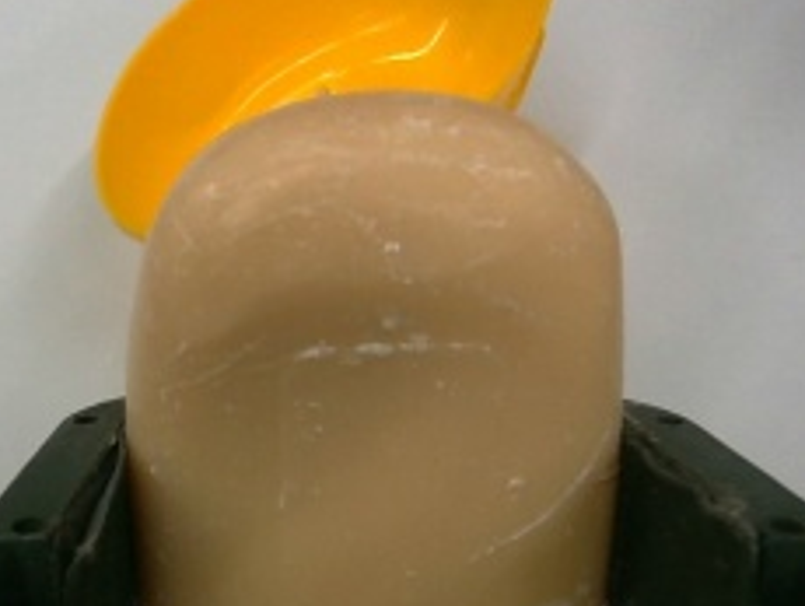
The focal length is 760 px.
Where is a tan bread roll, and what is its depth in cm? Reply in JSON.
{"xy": [376, 352], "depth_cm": 7.5}
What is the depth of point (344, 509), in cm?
7.7
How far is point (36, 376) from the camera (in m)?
0.214
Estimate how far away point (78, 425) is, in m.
0.095
